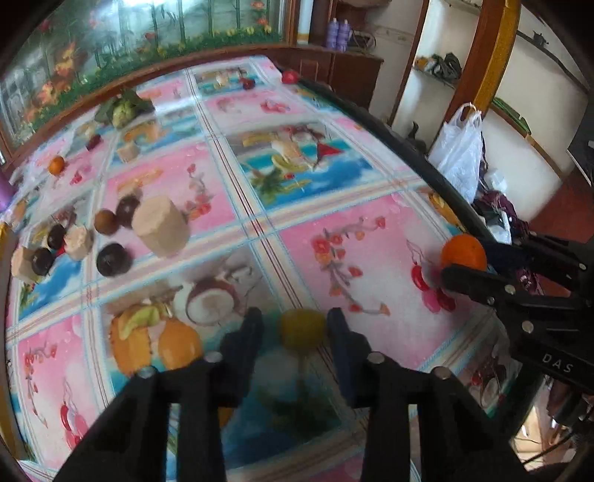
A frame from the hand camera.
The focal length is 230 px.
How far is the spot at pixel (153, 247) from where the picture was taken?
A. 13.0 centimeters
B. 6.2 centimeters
A
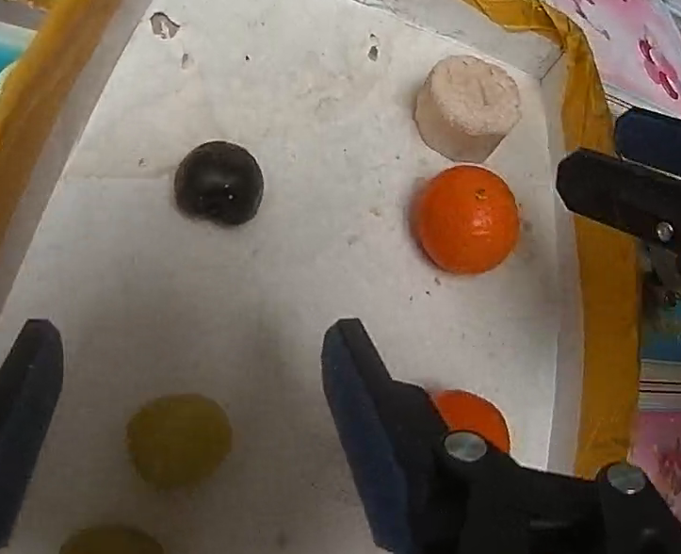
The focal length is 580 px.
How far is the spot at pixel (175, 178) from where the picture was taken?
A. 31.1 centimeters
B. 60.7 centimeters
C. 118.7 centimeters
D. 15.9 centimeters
D
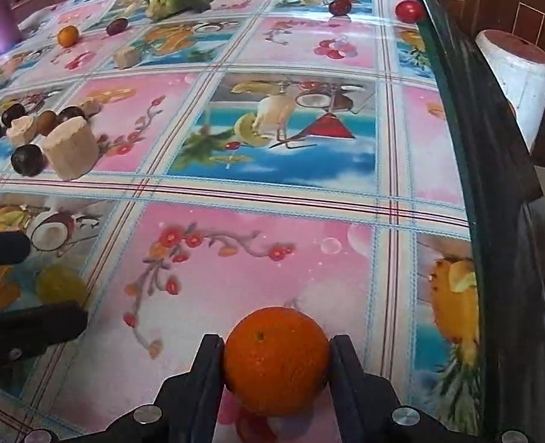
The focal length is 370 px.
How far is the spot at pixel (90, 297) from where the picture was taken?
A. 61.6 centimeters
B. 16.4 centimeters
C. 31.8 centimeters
B
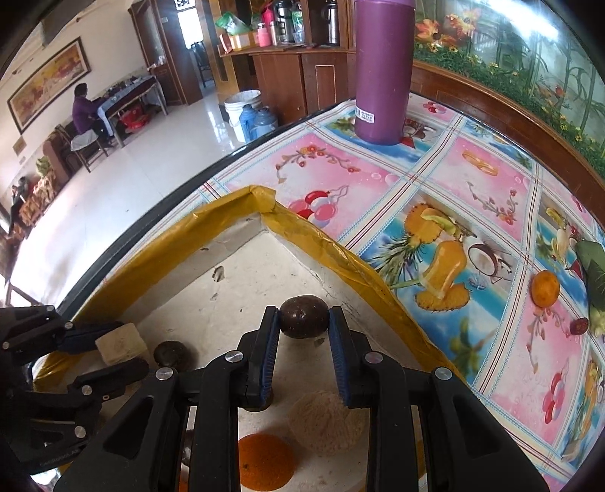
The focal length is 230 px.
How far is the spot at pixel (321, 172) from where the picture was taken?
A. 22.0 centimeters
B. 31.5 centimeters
A
